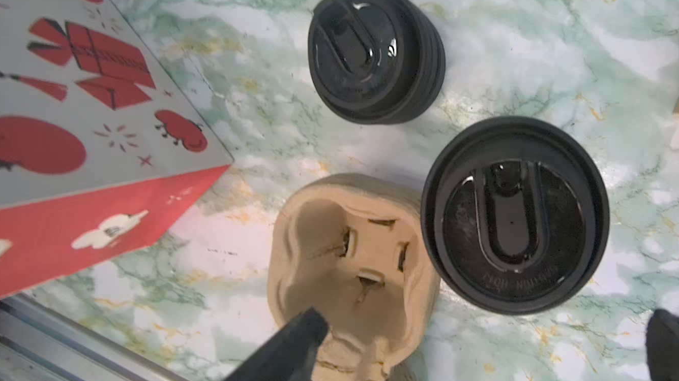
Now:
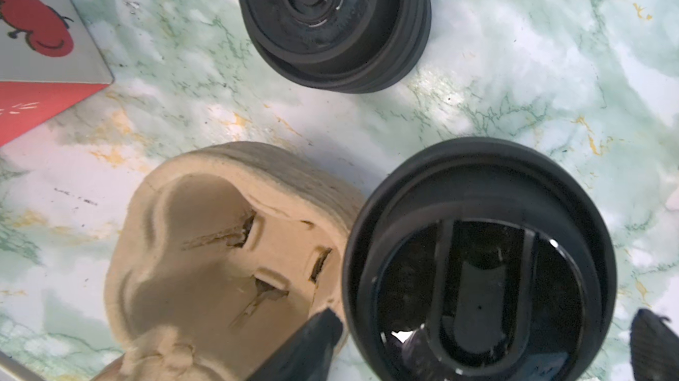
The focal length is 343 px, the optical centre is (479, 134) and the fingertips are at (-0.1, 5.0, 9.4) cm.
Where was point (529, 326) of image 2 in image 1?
[547, 228]
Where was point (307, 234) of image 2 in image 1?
[389, 235]
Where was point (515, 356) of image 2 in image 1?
[542, 251]
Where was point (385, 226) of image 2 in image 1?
[441, 188]
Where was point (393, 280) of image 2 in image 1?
[454, 219]
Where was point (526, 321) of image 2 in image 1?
[544, 225]
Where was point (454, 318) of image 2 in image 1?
[497, 234]
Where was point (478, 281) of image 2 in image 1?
[506, 205]
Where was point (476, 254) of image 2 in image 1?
[502, 187]
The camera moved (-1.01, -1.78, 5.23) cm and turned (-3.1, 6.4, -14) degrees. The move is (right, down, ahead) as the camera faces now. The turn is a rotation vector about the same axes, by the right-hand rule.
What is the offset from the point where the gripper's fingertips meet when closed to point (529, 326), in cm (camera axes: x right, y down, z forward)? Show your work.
In image 1: (547, 228)
Lens distortion: small
With the camera's turn undone = (547, 228) rotated by (3.1, -6.4, 14) degrees = (486, 216)
Parallax in y = 216 − 326 = -110 px
Pixels from centre = 216 − 134 = 82 px
Depth = (focal length × move down − pixels from centre × move ahead) / parallax = (343 × (-1.78) − 82 × 5.23) / (-110) = (-610.54 − 428.86) / (-110) = -1039.4 / (-110) = 9.4 cm
Right of the camera ≈ 1.4 cm
Down from the camera ≈ 5.0 cm
Offset = (right, down, depth) − fingertips = (1.4, 5.0, 9.4) − (-0.1, 5.0, 9.4) = (1.5, 0.0, 0.0) cm
If I closed now, would that point be between the fingertips? yes
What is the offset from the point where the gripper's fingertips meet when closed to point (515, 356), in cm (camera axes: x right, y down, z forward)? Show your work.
In image 1: (542, 251)
Lens distortion: small
With the camera's turn undone = (542, 251) rotated by (3.1, -6.4, 14) degrees = (476, 237)
Parallax in y = 237 − 356 = -119 px
Pixels from centre = 237 − 134 = 103 px
Depth = (focal length × move down − pixels from centre × move ahead) / parallax = (343 × (-1.78) − 103 × 5.23) / (-119) = (-610.54 − 538.69) / (-119) = -1149.23 / (-119) = 9.7 cm
Right of the camera ≈ 1.0 cm
Down from the camera ≈ 5.9 cm
Offset = (right, down, depth) − fingertips = (1.0, 5.9, 9.7) − (-0.1, 5.0, 9.4) = (1.1, 0.9, 0.3) cm
If I closed now, would that point be between the fingertips? yes
